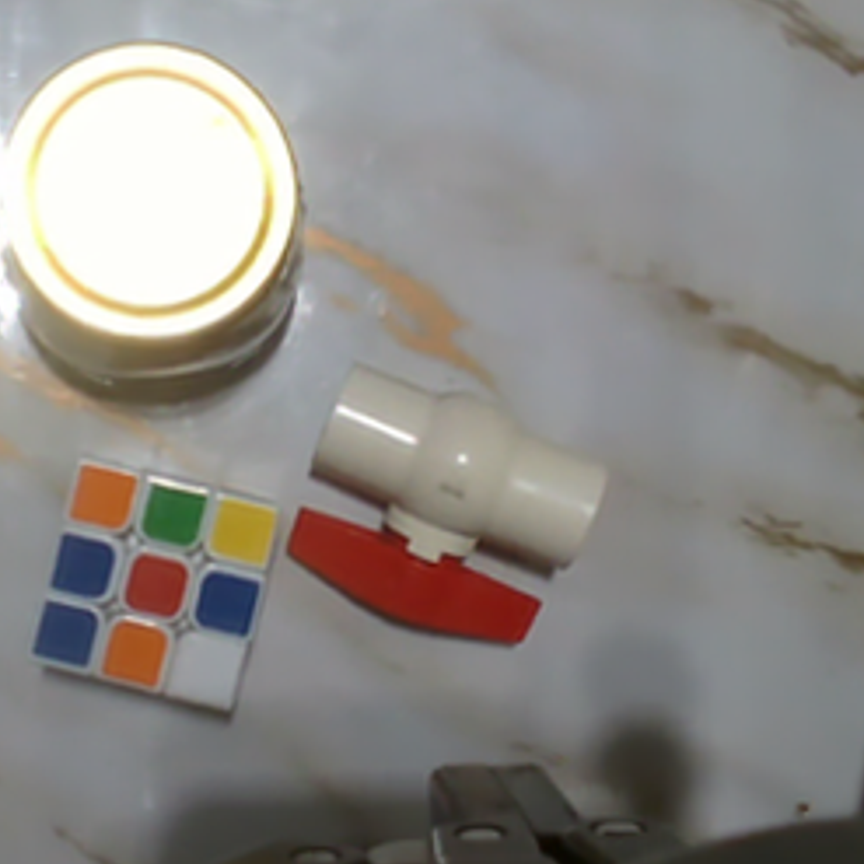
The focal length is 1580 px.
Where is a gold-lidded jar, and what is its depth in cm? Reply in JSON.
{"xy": [148, 204], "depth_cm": 37.3}
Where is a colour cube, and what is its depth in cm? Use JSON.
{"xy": [148, 624], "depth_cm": 40.4}
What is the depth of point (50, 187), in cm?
37.3
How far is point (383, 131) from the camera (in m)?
0.46
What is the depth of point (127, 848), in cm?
45.7
